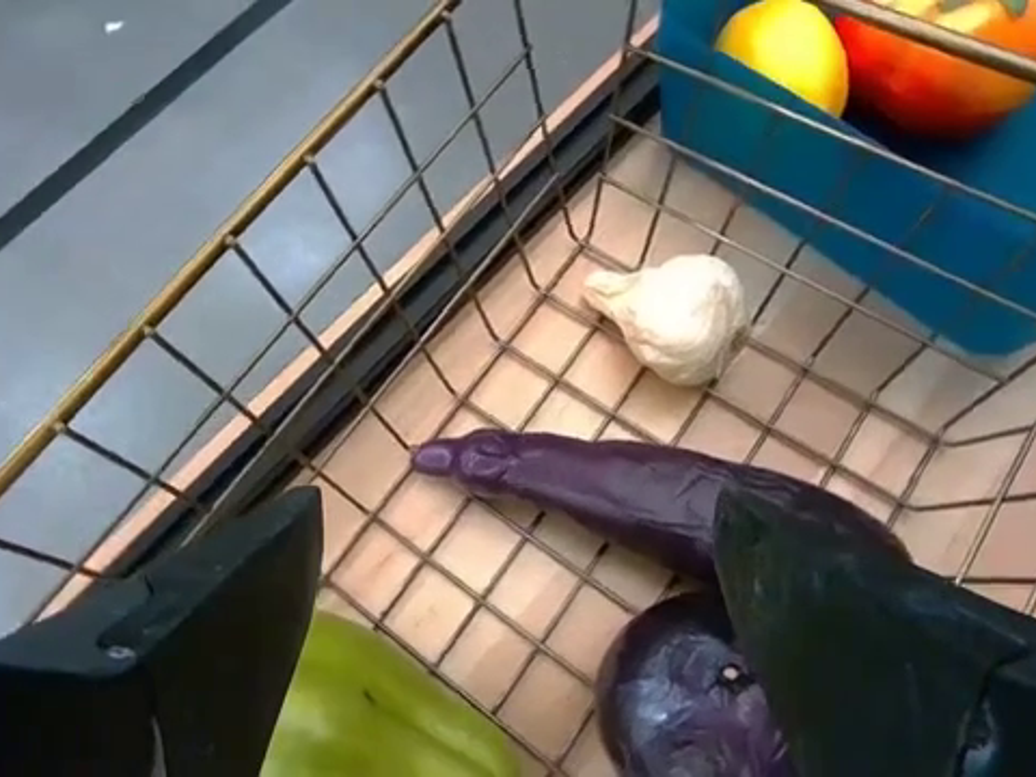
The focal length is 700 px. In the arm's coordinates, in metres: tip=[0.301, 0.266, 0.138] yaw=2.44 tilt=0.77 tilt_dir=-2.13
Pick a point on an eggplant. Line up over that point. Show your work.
Eggplant: pixel (629, 486)
Where the gripper would land: (553, 618)
Offset right in the image ≈ 0.026 m
Offset up in the image ≈ 0.035 m
Image right, in the arm's axes = (cos(yaw), sin(yaw)) = (cos(2.44), sin(2.44)) = (-0.764, 0.645)
Image up, in the arm's axes = (-sin(yaw), cos(yaw)) = (-0.645, -0.764)
Move = offset right × image right + offset up × image up = 0.026 × (-0.764, 0.645) + 0.035 × (-0.645, -0.764) = (-0.042, -0.010) m
Target = tip + move = (0.301, 0.266) + (-0.042, -0.010) = (0.259, 0.256) m
Distance to move = √((-0.042)² + (-0.010)²) = 0.043 m
Lined up before the move (within 0.02 m)? 0.043 ≥ 0.02, so no
